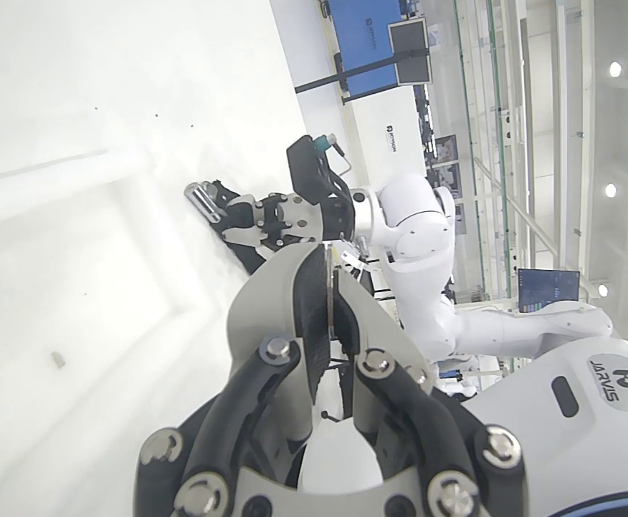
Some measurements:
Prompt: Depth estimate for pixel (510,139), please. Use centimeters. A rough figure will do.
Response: 500 centimeters

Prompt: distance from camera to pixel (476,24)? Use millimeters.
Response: 4558 millimeters

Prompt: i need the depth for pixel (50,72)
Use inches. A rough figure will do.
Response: 10 inches

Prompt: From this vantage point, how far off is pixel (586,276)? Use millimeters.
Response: 4804 millimeters

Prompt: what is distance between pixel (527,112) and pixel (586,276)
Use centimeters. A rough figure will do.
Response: 254 centimeters

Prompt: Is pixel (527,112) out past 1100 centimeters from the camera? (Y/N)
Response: N

